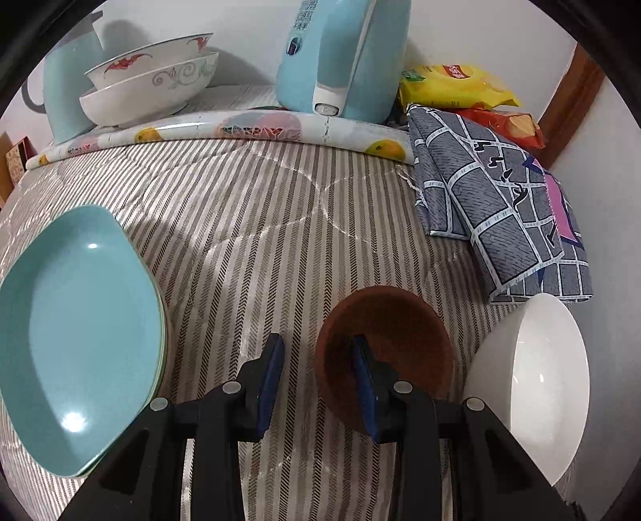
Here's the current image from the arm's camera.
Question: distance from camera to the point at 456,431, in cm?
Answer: About 6.2 cm

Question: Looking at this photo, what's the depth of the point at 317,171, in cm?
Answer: About 19.6 cm

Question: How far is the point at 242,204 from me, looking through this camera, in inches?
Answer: About 6.6 in

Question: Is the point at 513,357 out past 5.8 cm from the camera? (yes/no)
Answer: Yes

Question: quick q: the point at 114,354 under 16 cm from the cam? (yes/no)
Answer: Yes

